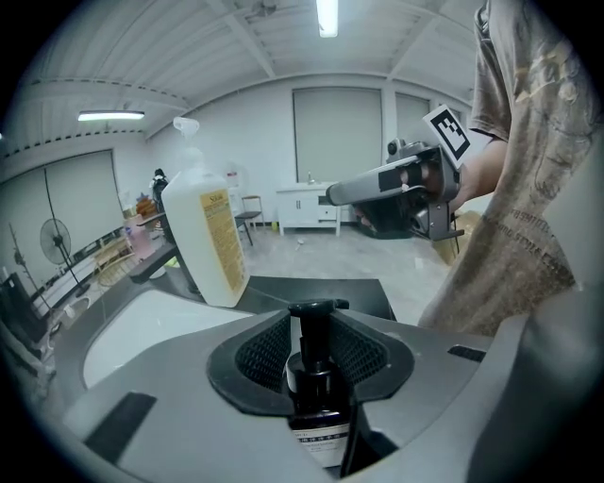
* **point 234,185 distance to camera:** 8.7 ft.
* **measured depth of point 198,306:** 0.8 ft.
* **deeper of point 299,151 and point 421,226:** Point 299,151.
* **d(point 299,151, point 234,185):** 4.8 ft.
